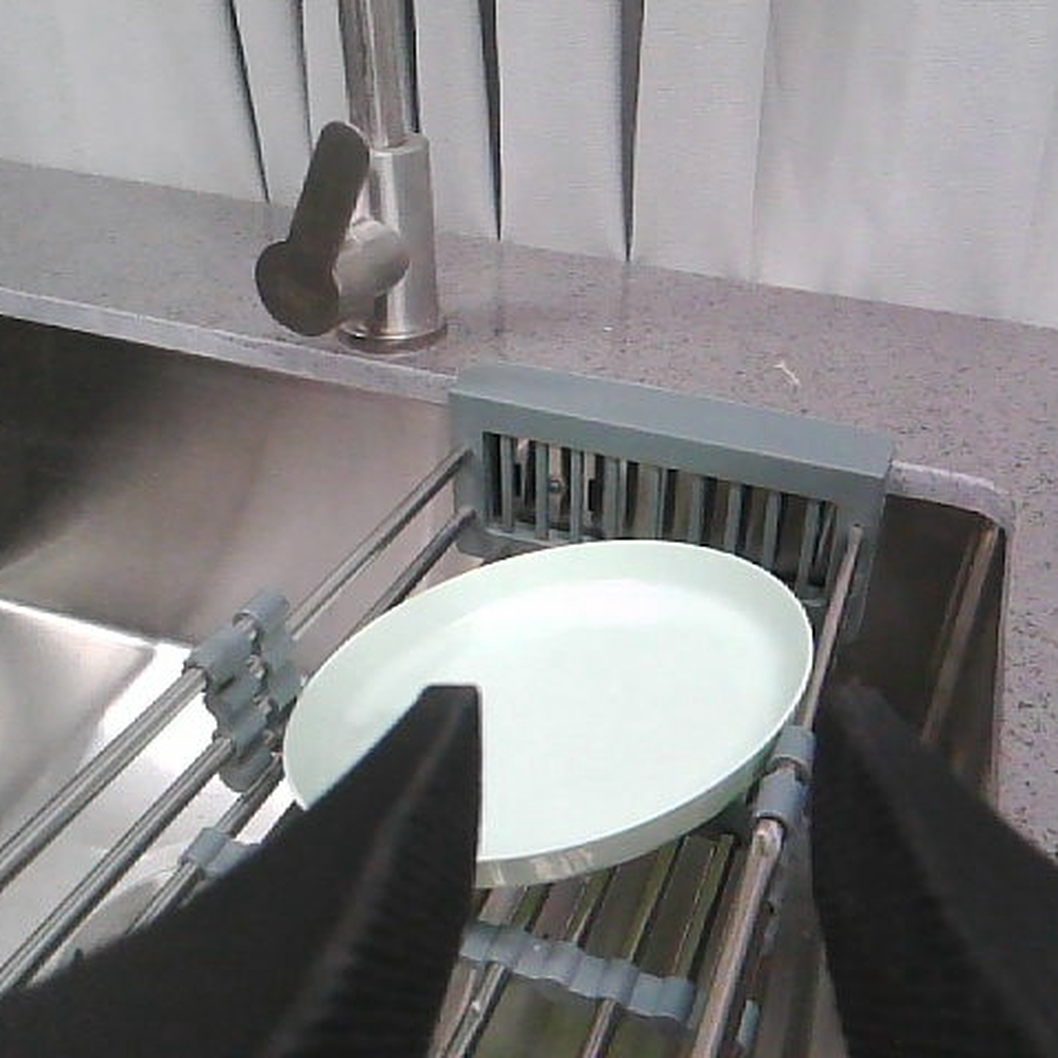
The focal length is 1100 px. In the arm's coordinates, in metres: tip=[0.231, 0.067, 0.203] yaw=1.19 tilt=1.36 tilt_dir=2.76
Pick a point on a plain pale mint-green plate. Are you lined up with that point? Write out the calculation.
Plain pale mint-green plate: pixel (558, 700)
Going straight down, the gripper lands: below the image
Error right in the image ≈ -0.022 m
Error up in the image ≈ 0.205 m
Image right, in the arm's axes = (cos(yaw), sin(yaw)) = (cos(1.19), sin(1.19)) = (0.372, 0.928)
Image up, in the arm's axes = (-sin(yaw), cos(yaw)) = (-0.928, 0.372)
Move = error right · image right + error up · image up = -0.022 · (0.372, 0.928) + 0.205 · (-0.928, 0.372) = (-0.198, 0.056) m
Goal = tip + move = (0.231, 0.067) + (-0.198, 0.056) = (0.033, 0.123) m
Distance to move = √((-0.198)² + 0.056²) = 0.206 m
Lined up (within 0.02 m)? 0.206 ≥ 0.02, so no
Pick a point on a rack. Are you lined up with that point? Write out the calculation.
Rack: pixel (669, 465)
Going straight down, the gripper lands: below the image
Error right in the image ≈ 0.017 m
Error up in the image ≈ 0.305 m
Image right, in the arm's axes = (cos(yaw), sin(yaw)) = (cos(1.19), sin(1.19)) = (0.372, 0.928)
Image up, in the arm's axes = (-sin(yaw), cos(yaw)) = (-0.928, 0.372)
Move = error right · image right + error up · image up = 0.017 · (0.372, 0.928) + 0.305 · (-0.928, 0.372) = (-0.277, 0.129) m
Goal = tip + move = (0.231, 0.067) + (-0.277, 0.129) = (-0.046, 0.196) m
Distance to move = √((-0.277)² + 0.129²) = 0.306 m
Lined up (within 0.02 m)? 0.306 ≥ 0.02, so no
